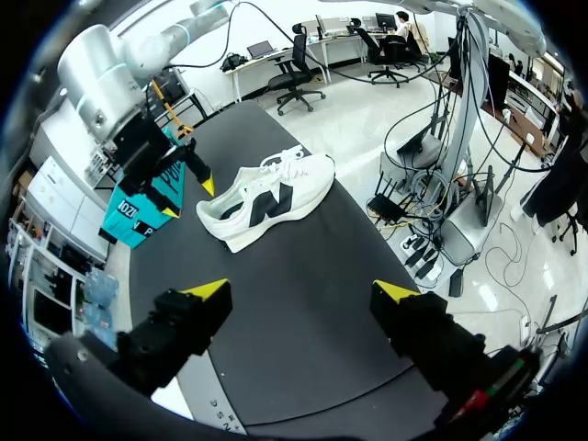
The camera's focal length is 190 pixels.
Operator: For the shoe @ (274, 193) to have a smaller x coordinate than the shoebox @ (131, 220), which way must the x-axis increase across the image: left or right?
a) right
b) left
Robot: b) left
Operator: On a slide of this picture viewed from its reverse side, which way from the shoe @ (274, 193) is the shoebox @ (131, 220), left or right?
a) left
b) right
Robot: b) right
